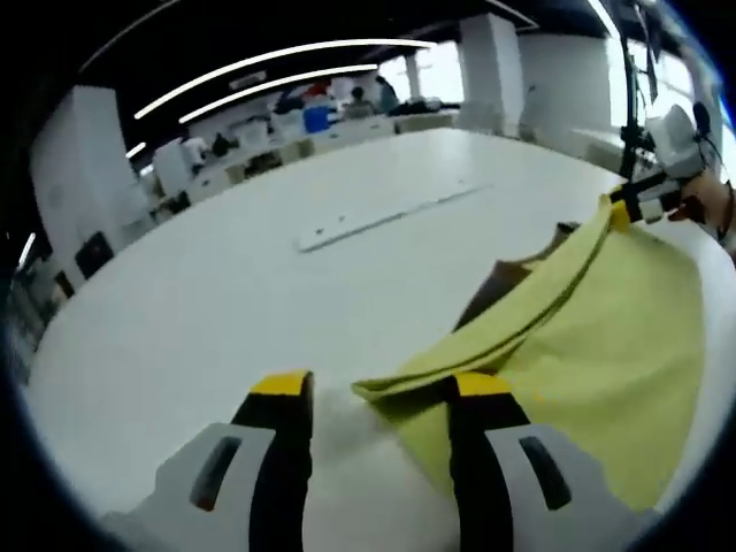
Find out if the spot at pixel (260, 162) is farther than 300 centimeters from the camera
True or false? true
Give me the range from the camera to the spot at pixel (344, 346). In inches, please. 5.9 inches
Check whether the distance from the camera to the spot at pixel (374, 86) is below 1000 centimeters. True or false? true
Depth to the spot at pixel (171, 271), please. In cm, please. 28.3 centimeters
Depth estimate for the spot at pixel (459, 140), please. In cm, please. 63.9 centimeters
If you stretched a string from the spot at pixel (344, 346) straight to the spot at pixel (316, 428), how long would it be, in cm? 5.6 centimeters
